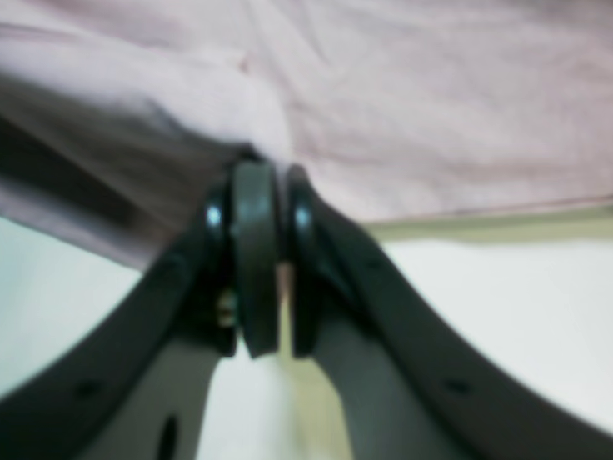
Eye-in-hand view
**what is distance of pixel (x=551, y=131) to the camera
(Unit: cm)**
15.4 centimetres.

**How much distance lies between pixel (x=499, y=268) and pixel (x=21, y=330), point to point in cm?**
18.3 centimetres.

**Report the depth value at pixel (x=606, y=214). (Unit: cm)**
17.5 centimetres.

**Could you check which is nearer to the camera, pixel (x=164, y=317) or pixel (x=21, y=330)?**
Pixel (x=164, y=317).

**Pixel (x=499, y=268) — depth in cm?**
17.3 centimetres.

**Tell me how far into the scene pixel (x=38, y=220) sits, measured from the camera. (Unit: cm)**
16.4 centimetres.

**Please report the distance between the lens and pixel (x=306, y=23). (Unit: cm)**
15.7 centimetres.

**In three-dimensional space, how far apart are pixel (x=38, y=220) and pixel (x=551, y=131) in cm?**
18.2 centimetres.

